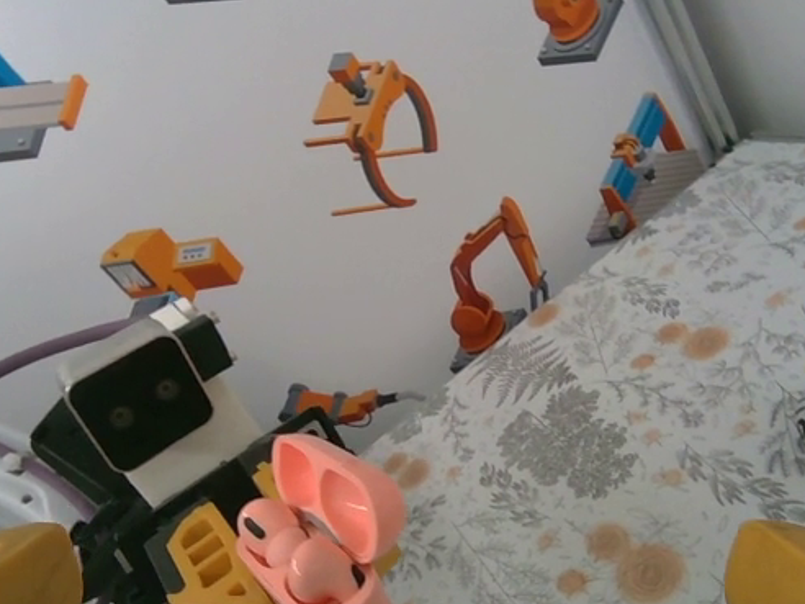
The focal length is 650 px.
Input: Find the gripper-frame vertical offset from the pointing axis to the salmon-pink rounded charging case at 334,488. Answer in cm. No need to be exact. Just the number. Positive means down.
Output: 5
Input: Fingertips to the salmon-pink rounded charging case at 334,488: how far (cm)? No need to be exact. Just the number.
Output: 9
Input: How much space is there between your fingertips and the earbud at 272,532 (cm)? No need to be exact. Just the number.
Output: 10
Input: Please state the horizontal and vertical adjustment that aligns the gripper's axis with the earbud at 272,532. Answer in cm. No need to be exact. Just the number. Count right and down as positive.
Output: (-4, 6)
